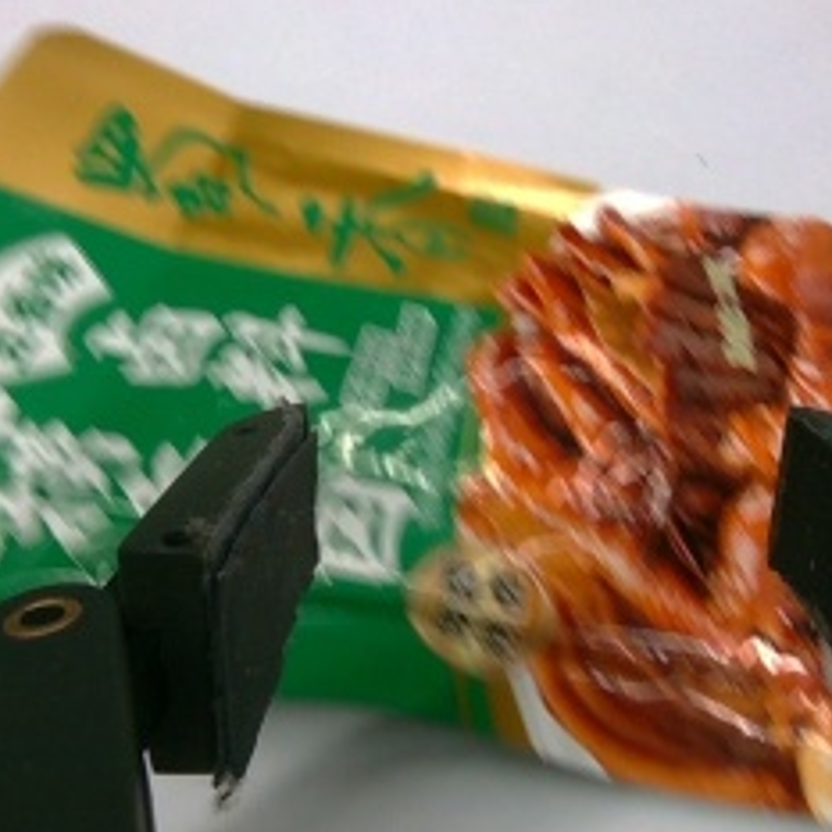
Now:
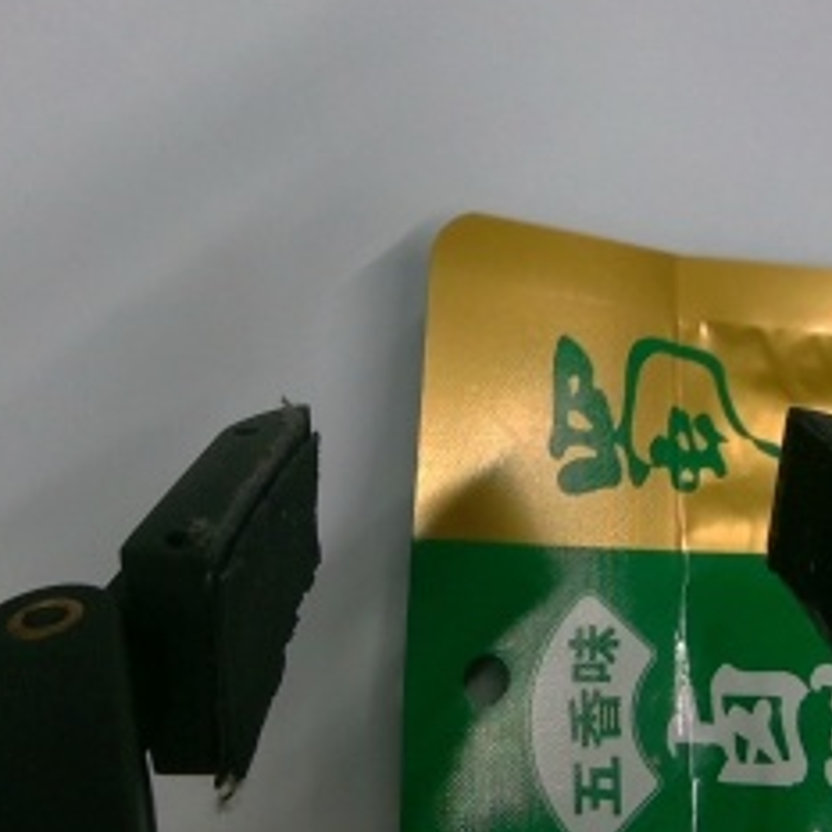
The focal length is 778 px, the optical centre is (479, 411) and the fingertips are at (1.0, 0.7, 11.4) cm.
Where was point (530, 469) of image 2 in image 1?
[52, 156]
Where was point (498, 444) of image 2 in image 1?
[31, 137]
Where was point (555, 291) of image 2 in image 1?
[123, 84]
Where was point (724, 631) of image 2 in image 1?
[174, 288]
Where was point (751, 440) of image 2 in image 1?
[256, 202]
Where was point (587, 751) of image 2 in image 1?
[14, 324]
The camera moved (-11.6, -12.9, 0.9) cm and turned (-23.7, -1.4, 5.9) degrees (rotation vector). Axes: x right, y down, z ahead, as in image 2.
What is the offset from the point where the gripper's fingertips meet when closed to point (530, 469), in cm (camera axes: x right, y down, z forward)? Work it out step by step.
In image 1: (52, 156)
Lens distortion: small
Without the rotation = (52, 156) rotated by (23.7, 1.4, -5.9) degrees = (-76, -213)
Disparity in y = -213 − 469 = -682 px
Pixels from centre = -213 − 411 = -624 px
Depth = (focal length × move down − pixels from centre × move ahead) ÷ disparity = (778 × (-12.9) − (-624) × 0.9) ÷ (-682) = (-10036.2 − (-561.6)) ÷ (-682) = -9474.6 ÷ (-682) = 13.9 cm
Right of the camera = (x − centre x) × depth ÷ focal length = (530 − 479) × 13.9 ÷ 778 = 0.9 cm
Down from the camera = (y − centre y) × depth ÷ focal length = (469 − 411) × 13.9 ÷ 778 = 1.0 cm
Offset = (right, down, depth) − fingertips = (0.9, 1.0, 13.9) − (1.0, 0.7, 11.4) = (-0.1, 0.3, 2.5) cm
Would the fingertips close on that exact spot? no
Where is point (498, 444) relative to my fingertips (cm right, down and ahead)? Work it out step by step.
In image 1: (31, 137)
Lens distortion: small
Without the rotation = (31, 137) rotated by (23.7, 1.4, -5.9) degrees = (-111, -239)
Disparity in y = -239 − 444 = -683 px
Pixels from centre = -239 − 411 = -650 px
Depth = (focal length × move down − pixels from centre × move ahead) ÷ disparity = (778 × (-12.9) − (-650) × 0.9) ÷ (-683) = (-10036.2 − (-585)) ÷ (-683) = -9451.2 ÷ (-683) = 13.8 cm
Right of the camera = (x − centre x) × depth ÷ focal length = (498 − 479) × 13.8 ÷ 778 = 0.3 cm
Down from the camera = (y − centre y) × depth ÷ focal length = (444 − 411) × 13.8 ÷ 778 = 0.6 cm
Offset = (right, down, depth) − fingertips = (0.3, 0.6, 13.8) − (1.0, 0.7, 11.4) = (-0.7, -0.1, 2.4) cm
Would the fingertips close on that exact spot? no
